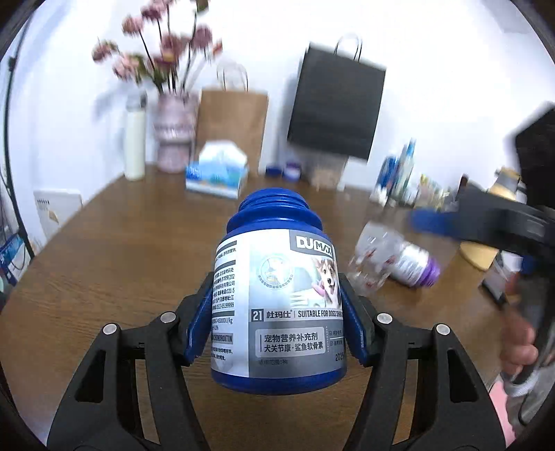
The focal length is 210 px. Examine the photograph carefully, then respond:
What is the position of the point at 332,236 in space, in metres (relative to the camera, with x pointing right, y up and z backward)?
(0.116, -0.030, -0.423)

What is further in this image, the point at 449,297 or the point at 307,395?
the point at 449,297

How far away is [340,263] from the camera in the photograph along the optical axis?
34.7 centimetres

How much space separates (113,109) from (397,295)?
3.110ft

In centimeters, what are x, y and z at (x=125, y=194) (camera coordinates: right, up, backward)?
(-34.8, 6.2, -40.3)

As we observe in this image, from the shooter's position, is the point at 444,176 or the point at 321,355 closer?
the point at 321,355

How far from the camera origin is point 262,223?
9.9 centimetres

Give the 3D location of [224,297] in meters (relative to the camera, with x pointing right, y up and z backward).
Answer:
(-0.022, -0.032, -0.086)

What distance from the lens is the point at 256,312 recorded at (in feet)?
0.25

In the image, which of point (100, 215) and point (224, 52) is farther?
point (224, 52)

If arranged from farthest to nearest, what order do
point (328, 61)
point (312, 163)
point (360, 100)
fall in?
1. point (312, 163)
2. point (360, 100)
3. point (328, 61)

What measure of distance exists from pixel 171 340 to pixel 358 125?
65.4 cm

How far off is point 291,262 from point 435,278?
1.084 ft

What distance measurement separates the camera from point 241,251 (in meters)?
0.09

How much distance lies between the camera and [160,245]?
0.29 m

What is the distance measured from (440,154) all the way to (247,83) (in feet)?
3.06

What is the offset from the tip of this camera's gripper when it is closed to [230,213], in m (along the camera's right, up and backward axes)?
(-0.090, 0.051, -0.295)

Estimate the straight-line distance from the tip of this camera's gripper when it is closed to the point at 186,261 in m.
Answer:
0.20

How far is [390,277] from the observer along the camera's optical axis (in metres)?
0.33

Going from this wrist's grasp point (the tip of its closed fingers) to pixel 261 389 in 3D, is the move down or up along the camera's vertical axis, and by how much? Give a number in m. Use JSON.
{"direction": "down", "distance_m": 0.028}

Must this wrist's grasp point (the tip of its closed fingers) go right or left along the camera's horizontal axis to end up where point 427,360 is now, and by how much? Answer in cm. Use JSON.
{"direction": "right", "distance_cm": 6.1}

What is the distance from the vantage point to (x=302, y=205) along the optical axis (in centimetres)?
12.0

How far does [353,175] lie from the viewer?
31.16 inches

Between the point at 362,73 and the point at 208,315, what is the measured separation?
2.226ft

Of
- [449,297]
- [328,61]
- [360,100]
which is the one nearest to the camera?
[449,297]

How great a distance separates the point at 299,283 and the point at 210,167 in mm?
451

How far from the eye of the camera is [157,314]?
193 millimetres
